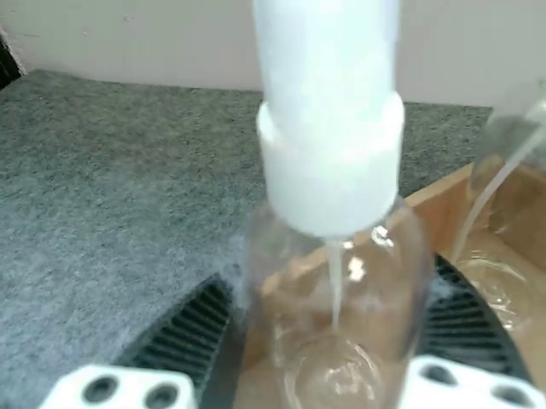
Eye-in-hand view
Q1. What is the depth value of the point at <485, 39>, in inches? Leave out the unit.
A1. 9.3

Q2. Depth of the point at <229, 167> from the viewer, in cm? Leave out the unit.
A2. 25.2

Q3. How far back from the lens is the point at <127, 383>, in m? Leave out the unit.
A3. 0.074

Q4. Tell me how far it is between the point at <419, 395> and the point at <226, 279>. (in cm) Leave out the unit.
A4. 6.2

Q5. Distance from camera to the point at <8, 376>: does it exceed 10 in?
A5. no

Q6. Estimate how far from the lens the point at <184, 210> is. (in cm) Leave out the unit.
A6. 22.8

